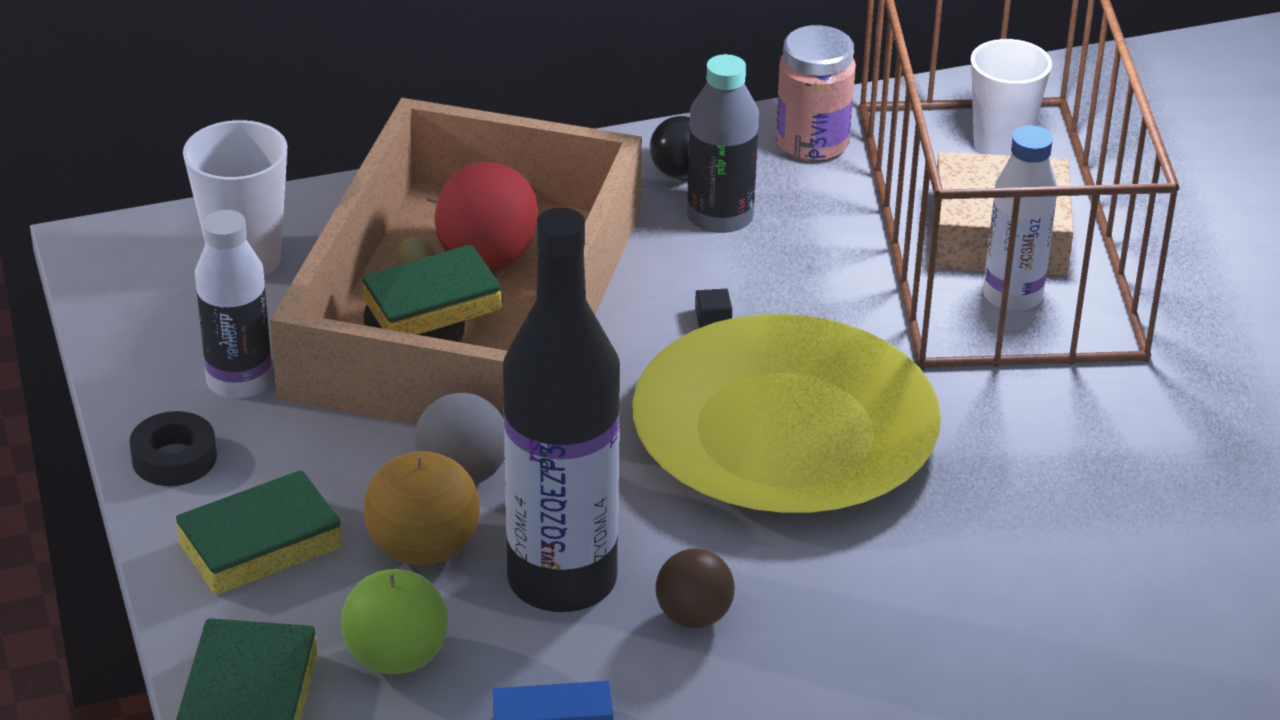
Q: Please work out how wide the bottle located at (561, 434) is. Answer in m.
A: 0.07
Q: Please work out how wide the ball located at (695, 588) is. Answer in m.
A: 0.05
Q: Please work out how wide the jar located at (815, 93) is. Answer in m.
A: 0.06
